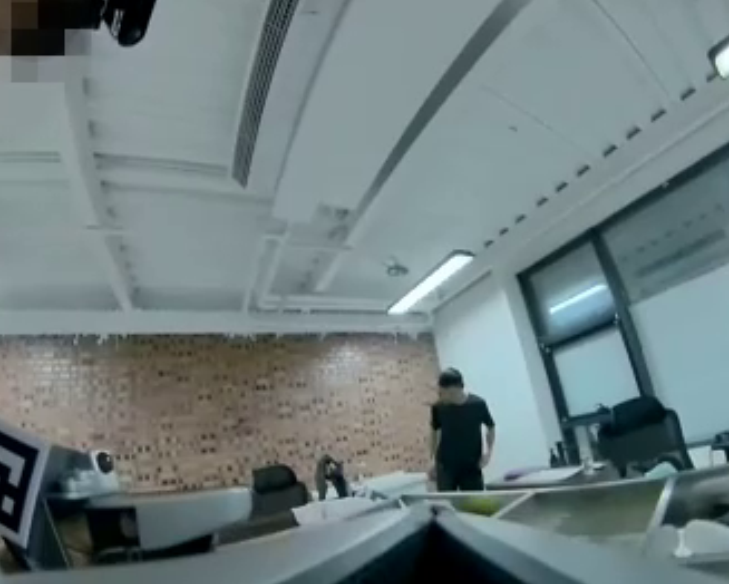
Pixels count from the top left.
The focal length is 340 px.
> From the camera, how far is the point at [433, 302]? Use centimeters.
Around 428.3 cm.
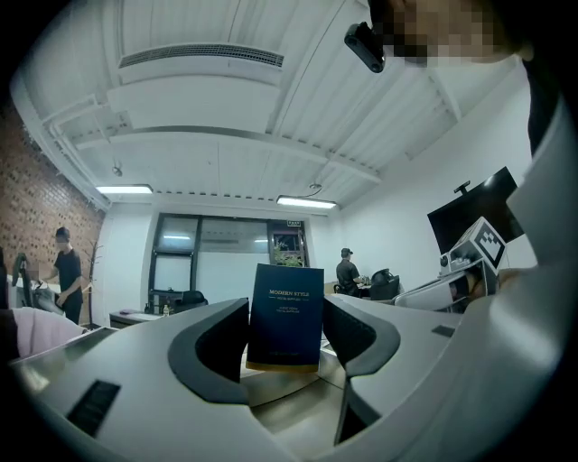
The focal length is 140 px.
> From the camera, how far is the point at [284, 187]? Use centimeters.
Around 293.1 cm.
